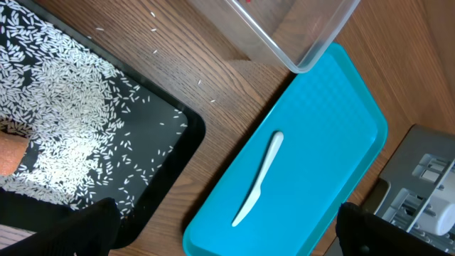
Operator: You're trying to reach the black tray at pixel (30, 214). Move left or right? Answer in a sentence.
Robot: With respect to the fingers, the black tray at pixel (30, 214) is located on the left.
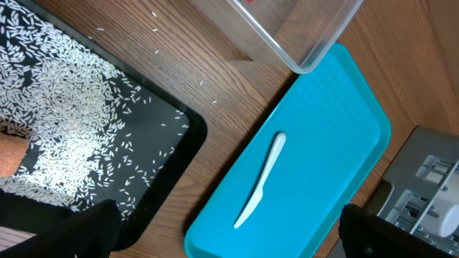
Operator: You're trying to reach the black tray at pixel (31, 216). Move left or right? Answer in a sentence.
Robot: With respect to the fingers, the black tray at pixel (31, 216) is located on the left.
